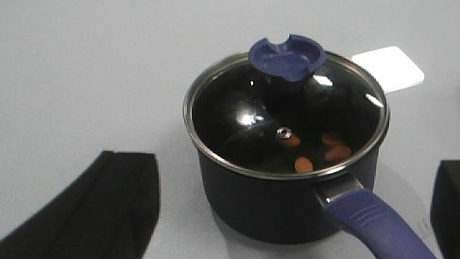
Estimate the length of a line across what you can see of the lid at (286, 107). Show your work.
Real span: about 16.7 cm
Edges: (185, 119), (384, 96)
Apparent span = sqrt((384 - 185)^2 + (119 - 96)^2) = 200 px
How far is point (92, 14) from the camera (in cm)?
69.4
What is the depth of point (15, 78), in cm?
56.8
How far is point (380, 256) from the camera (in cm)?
27.2
